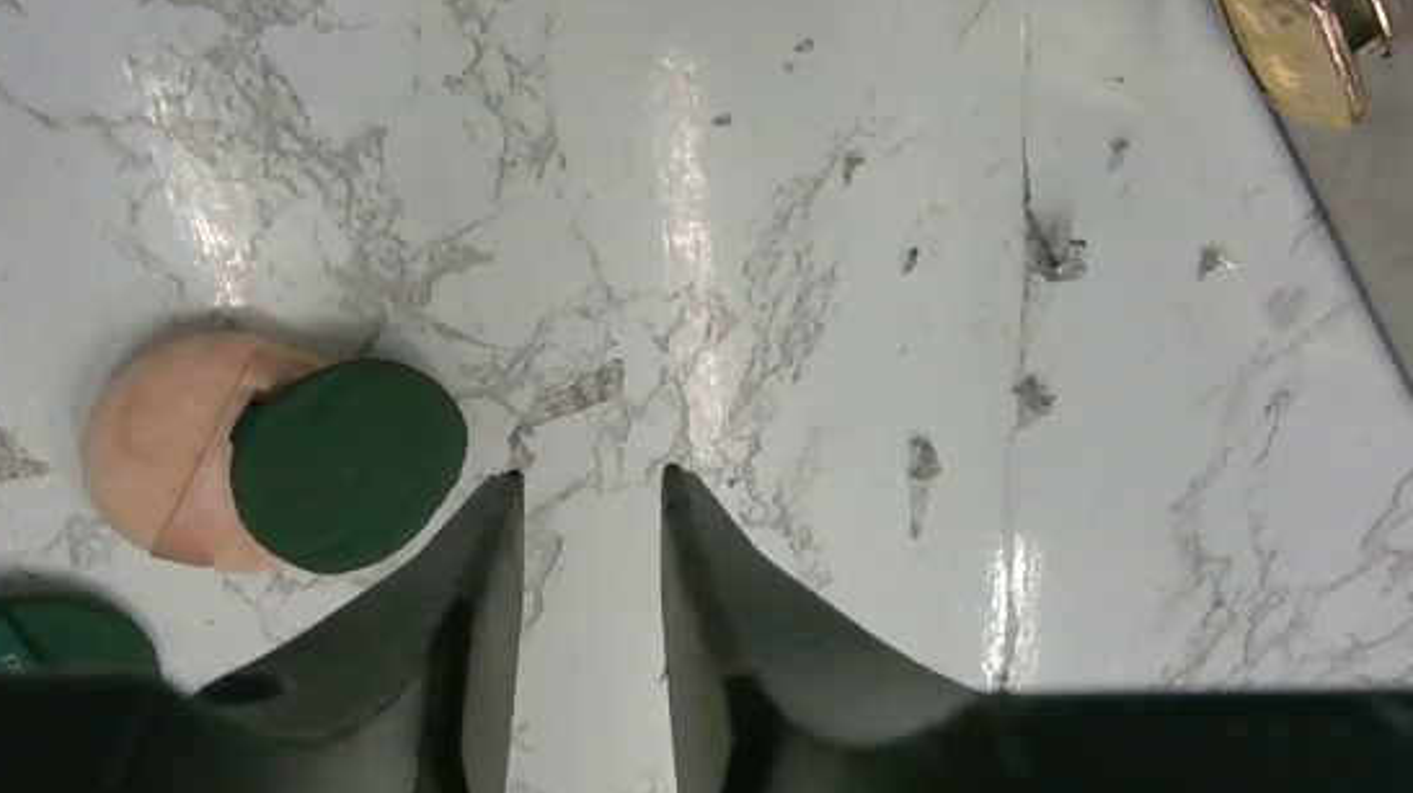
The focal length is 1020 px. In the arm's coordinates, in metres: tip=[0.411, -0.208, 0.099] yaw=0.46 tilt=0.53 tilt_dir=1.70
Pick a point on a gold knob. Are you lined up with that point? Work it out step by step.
Gold knob: pixel (1313, 14)
Spot straight below the gripper: (519, 309)
Offset right in the picture ≈ 0.141 m
Offset up in the picture ≈ 0.064 m
Picture right, in the arm's axes = (cos(yaw), sin(yaw)) = (cos(0.46), sin(0.46)) = (0.896, 0.444)
Picture up, in the arm's axes = (-sin(yaw), cos(yaw)) = (-0.444, 0.896)
Move = offset right × picture right + offset up × picture up = 0.141 × (0.896, 0.444) + 0.064 × (-0.444, 0.896) = (0.098, 0.120) m
Goal = tip + move = (0.411, -0.208) + (0.098, 0.120) = (0.509, -0.088) m
Distance to move = √(0.098² + 0.120²) = 0.155 m
Lined up (within 0.02 m)? 0.155 ≥ 0.02, so no
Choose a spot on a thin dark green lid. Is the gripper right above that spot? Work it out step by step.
Thin dark green lid: pixel (347, 461)
Spot straight below the gripper: (519, 309)
Offset right in the picture ≈ -0.040 m
Offset up in the picture ≈ -0.028 m
Picture right, in the arm's axes = (cos(yaw), sin(yaw)) = (cos(0.46), sin(0.46)) = (0.896, 0.444)
Picture up, in the arm's axes = (-sin(yaw), cos(yaw)) = (-0.444, 0.896)
Move = offset right × picture right + offset up × picture up = -0.040 × (0.896, 0.444) + (-0.028) × (-0.444, 0.896) = (-0.023, -0.043) m
Goal = tip + move = (0.411, -0.208) + (-0.023, -0.043) = (0.388, -0.251) m
Distance to move = √((-0.023)² + (-0.043)²) = 0.049 m
Lined up (within 0.02 m)? 0.049 ≥ 0.02, so no
